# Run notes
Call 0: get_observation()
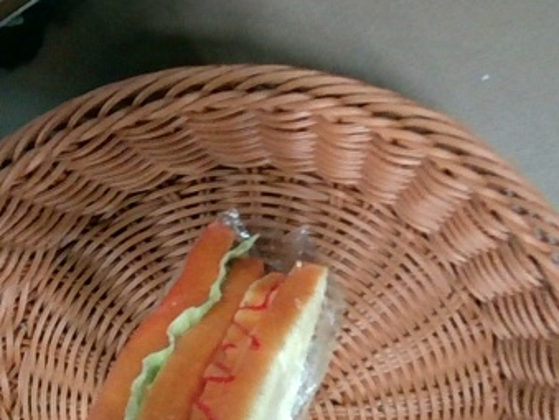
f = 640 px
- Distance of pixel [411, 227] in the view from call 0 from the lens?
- 264 mm
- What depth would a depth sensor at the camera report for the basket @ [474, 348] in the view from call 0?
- 265 mm
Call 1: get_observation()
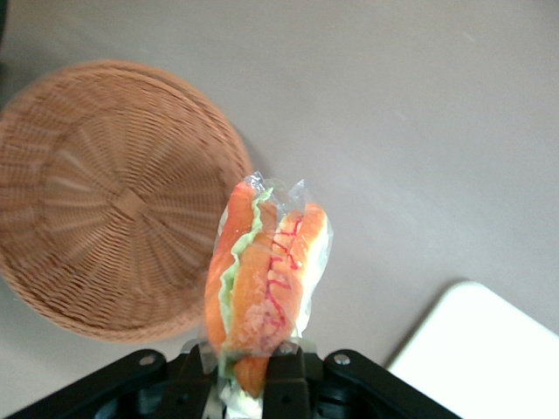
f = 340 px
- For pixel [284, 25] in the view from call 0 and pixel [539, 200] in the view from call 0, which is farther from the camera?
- Pixel [284, 25] in the view from call 0
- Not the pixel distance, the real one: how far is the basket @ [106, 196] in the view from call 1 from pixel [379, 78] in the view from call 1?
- 338 mm
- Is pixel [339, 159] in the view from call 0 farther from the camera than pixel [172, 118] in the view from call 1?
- No
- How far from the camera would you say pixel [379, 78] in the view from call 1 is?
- 380 mm
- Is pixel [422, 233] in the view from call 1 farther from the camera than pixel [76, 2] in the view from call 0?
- Yes
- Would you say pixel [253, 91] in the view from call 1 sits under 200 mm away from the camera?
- No
